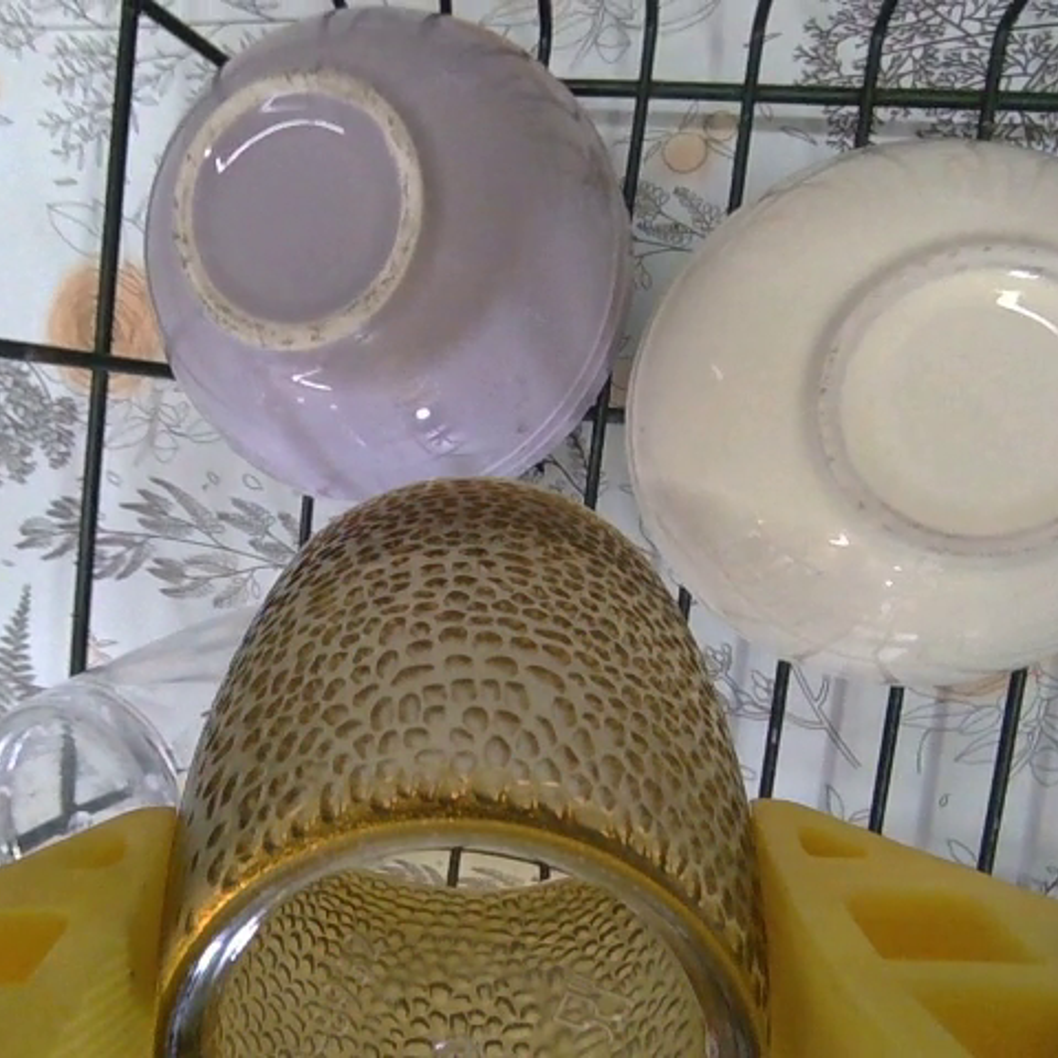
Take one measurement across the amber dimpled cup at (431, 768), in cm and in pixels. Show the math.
Real span: about 5.6 cm
Opposite edges: (192, 768), (737, 768)
Apparent span = 737 - 192 = 545 px
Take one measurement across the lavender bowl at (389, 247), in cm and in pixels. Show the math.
Real span: about 10.0 cm
Opposite edges: (150, 287), (624, 209)
Apparent span = sqrt((624 - 150)^2 + (287 - 209)^2) = 480 px
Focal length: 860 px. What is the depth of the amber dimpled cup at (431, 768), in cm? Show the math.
Depth = focal length * real span / apparent span = 860 * 5.6 / 545 = 8.8 cm
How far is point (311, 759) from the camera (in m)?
0.077
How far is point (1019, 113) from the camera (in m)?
0.210
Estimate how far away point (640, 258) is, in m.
0.233
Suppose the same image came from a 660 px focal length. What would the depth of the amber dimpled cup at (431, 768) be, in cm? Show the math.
Depth = focal length * real span / apparent span = 660 * 5.6 / 545 = 6.8 cm
